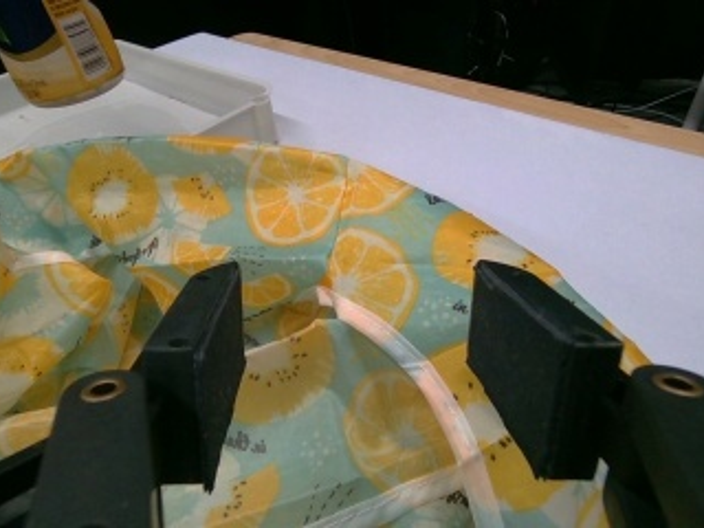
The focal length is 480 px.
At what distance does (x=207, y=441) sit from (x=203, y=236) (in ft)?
0.475

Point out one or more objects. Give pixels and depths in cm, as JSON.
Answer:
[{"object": "pale ribbon strap", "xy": [401, 353], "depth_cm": 14.6}]

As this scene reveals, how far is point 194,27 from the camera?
1.265 metres

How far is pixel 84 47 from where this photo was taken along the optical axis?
0.253 meters

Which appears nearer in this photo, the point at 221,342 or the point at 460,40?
the point at 221,342

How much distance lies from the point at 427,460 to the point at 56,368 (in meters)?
0.140

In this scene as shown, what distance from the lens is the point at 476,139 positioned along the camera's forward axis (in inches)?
14.29

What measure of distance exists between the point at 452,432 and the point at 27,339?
0.500 ft

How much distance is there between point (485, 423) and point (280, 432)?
6.4 centimetres

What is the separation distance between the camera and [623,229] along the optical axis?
27.6 cm

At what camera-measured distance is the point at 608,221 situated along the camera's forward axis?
282mm

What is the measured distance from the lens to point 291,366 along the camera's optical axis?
6.15 inches

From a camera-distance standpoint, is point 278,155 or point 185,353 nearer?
point 185,353

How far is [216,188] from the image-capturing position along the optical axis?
20.6 cm

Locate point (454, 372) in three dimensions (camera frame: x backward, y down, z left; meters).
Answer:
(-0.140, 0.031, -0.029)

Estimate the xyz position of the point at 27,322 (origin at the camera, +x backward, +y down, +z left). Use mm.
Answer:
(-169, 22, 122)

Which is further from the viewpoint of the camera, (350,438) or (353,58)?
(353,58)

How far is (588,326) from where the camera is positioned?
7.7cm
